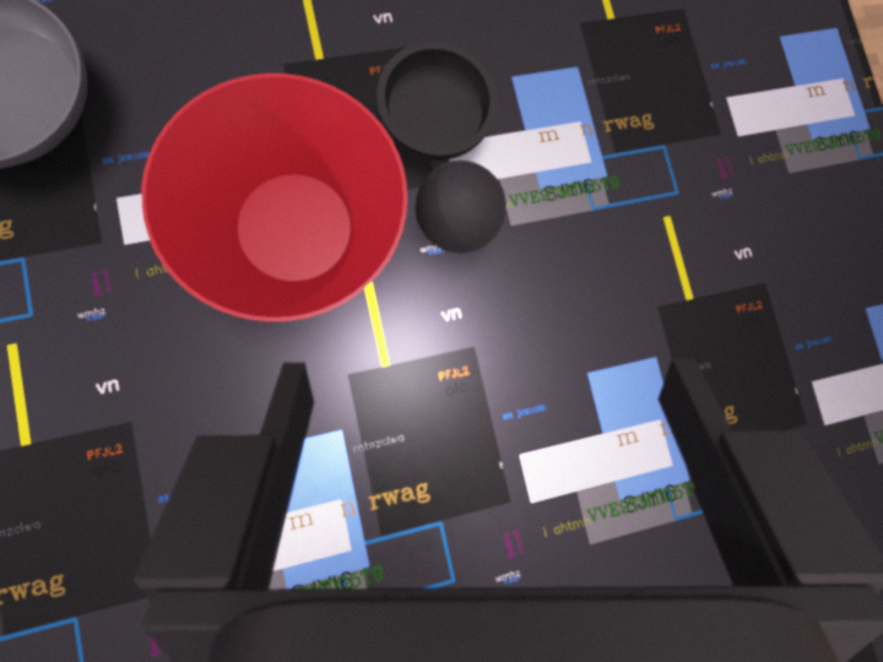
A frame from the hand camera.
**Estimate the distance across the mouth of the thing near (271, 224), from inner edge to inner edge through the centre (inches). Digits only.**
4

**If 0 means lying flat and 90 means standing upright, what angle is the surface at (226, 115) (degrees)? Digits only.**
61

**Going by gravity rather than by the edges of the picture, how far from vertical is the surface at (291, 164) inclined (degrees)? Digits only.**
32

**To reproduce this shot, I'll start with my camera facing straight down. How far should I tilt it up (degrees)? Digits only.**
10

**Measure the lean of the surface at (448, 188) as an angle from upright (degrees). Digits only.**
66

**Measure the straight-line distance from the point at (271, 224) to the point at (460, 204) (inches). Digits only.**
4

